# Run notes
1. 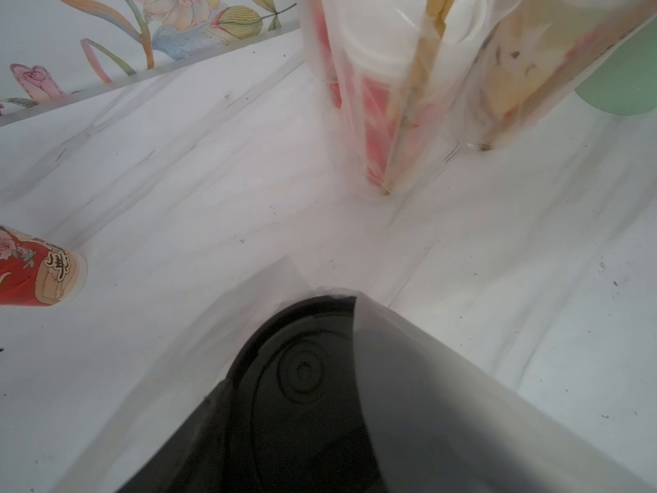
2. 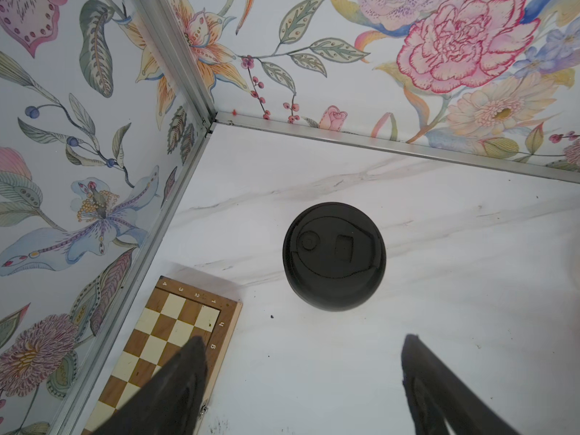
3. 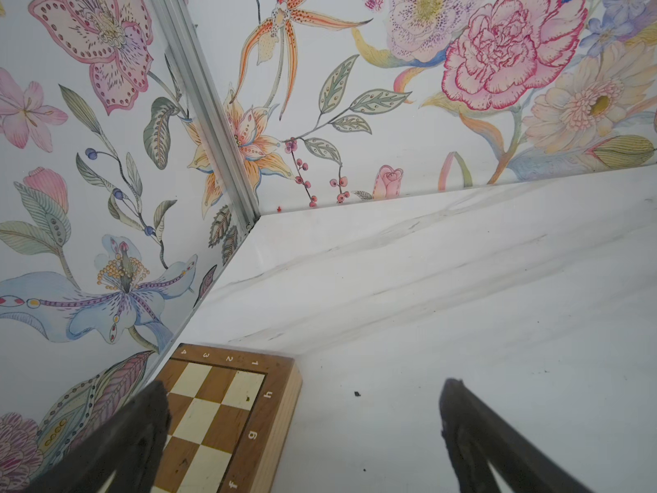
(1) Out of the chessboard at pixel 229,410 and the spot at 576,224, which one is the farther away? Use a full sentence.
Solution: Between the chessboard at pixel 229,410 and the spot at 576,224, the greater distance from the camera belongs to the spot at 576,224.
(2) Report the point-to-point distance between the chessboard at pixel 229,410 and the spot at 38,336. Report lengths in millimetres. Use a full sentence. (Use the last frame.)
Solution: The chessboard at pixel 229,410 and the spot at 38,336 sit about 225 mm from each other.
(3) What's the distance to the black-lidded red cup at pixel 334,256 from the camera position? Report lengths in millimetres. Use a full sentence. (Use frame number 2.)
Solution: The range from the camera to the black-lidded red cup at pixel 334,256 is 195 mm.
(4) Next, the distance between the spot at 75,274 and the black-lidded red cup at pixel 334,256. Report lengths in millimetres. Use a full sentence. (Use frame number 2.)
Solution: The actual distance between the spot at 75,274 and the black-lidded red cup at pixel 334,256 is close to 391 mm.
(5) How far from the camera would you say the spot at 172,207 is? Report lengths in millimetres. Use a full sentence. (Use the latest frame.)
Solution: The camera depth at the spot at 172,207 is 417 mm.
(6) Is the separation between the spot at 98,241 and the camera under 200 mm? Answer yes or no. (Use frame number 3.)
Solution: No
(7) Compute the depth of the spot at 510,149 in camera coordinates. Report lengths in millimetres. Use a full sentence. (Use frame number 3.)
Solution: The spot at 510,149 appears at a camera distance of 435 mm.
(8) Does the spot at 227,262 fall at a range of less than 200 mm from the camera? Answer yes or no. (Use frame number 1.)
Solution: No
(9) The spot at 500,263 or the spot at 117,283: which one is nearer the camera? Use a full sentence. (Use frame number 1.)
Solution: Of the spot at 500,263 and the spot at 117,283, the one in front from the camera's view is the spot at 500,263.
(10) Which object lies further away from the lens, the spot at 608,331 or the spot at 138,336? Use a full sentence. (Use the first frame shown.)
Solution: Given the spot at 608,331 and the spot at 138,336, the farther one from the lens is the spot at 138,336.
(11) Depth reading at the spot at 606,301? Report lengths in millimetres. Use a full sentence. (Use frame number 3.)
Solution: The distance from the camera to the spot at 606,301 is 240 mm.
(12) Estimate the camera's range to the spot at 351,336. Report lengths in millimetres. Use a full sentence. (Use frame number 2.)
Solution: The camera sees the spot at 351,336 at a depth of 330 mm.
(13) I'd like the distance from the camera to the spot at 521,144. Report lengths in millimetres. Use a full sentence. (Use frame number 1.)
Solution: The spot at 521,144 has a depth from the camera of 310 mm.
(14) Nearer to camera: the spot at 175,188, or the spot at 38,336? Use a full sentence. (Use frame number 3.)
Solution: Between the spot at 175,188 and the spot at 38,336, the lens is nearest to the spot at 38,336.
